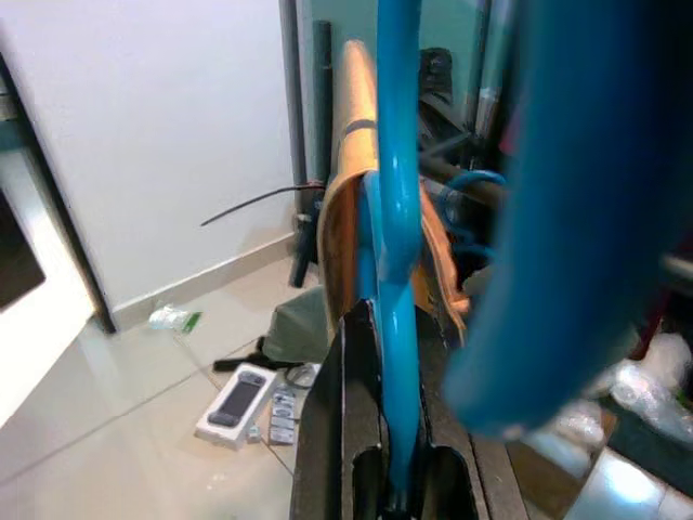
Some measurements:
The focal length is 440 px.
[INFO] distance camera to the spot at column 93, row 265: 130.5 centimeters
[INFO] the spot at column 399, row 72 z-depth: 6.7 centimeters
[INFO] range to the blue bar near column 395, row 164: 6.9 centimeters
[INFO] closest between the spot at column 257, row 362 and the spot at column 336, row 302: the spot at column 336, row 302
[INFO] nearest to cam (the spot at column 313, row 407|the spot at column 593, row 165): the spot at column 593, row 165
[INFO] the spot at column 486, row 431 distance from viewpoint: 6.9 centimeters
[INFO] d(the blue bar near column 395, row 164, the spot at column 313, row 407): 4.3 centimeters
